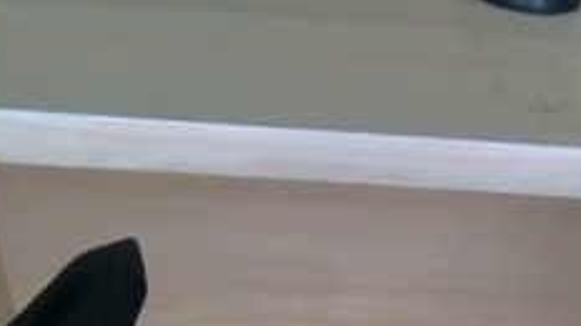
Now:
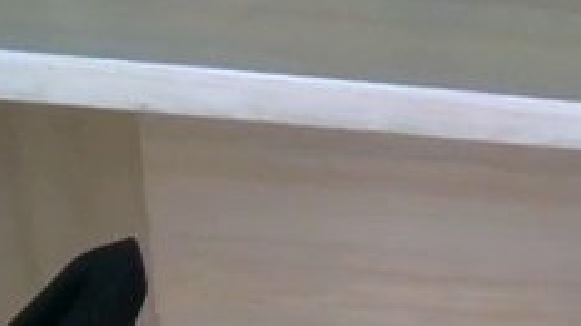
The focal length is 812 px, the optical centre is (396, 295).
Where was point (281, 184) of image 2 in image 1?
[124, 193]
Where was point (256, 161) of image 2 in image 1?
[95, 170]
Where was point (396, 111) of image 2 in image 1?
out of view
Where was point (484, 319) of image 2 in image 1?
out of view
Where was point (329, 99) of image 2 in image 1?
out of view
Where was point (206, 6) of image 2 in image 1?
out of view
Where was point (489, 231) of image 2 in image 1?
[347, 237]
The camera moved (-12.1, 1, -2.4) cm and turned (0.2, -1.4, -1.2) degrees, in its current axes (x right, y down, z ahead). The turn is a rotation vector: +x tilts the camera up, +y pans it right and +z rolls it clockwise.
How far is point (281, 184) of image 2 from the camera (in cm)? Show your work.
In image 1: (124, 193)
Lens distortion: small
Without the rotation = (124, 193) rotated by (-0.2, 1.4, 1.2) degrees = (148, 191)
Parallax in x = 148 - 281 = -133 px
Pixels from centre = 148 - 396 = -248 px
Depth = (focal length * move right - pixels from centre * move ahead) / parallax = (812 * (-12.1) - (-248) * (-2.4)) / (-133) = (-9825.2 - 595.2) / (-133) = -10420.4 / (-133) = 78.3 cm
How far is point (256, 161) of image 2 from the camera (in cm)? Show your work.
In image 1: (95, 170)
Lens distortion: small
Without the rotation = (95, 170) rotated by (-0.2, 1.4, 1.2) degrees = (120, 168)
Parallax in x = 120 - 256 = -136 px
Pixels from centre = 120 - 396 = -276 px
Depth = (focal length * move right - pixels from centre * move ahead) / parallax = (812 * (-12.1) - (-276) * (-2.4)) / (-136) = (-9825.2 - 662.4) / (-136) = -10487.6 / (-136) = 77.1 cm
